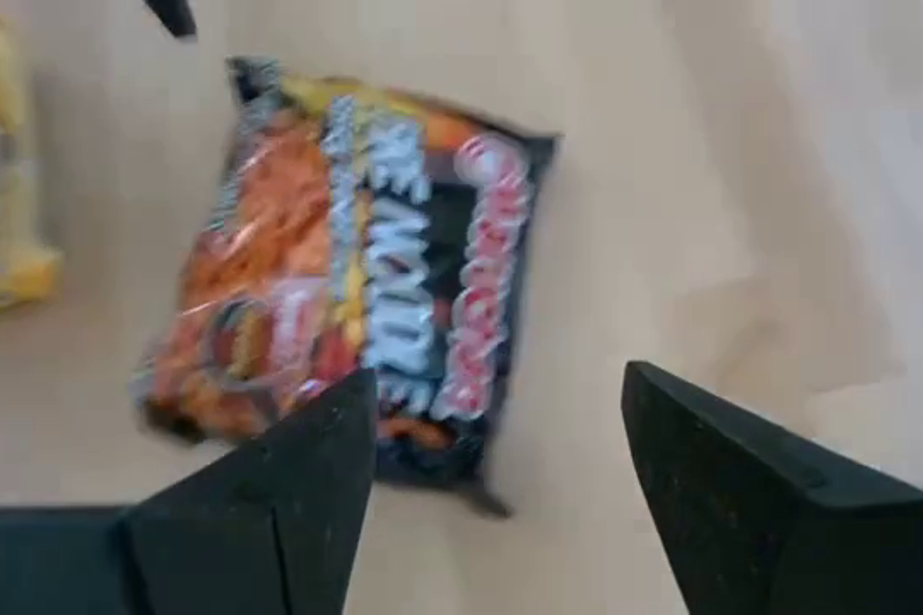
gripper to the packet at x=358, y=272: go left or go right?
Hmm, left.
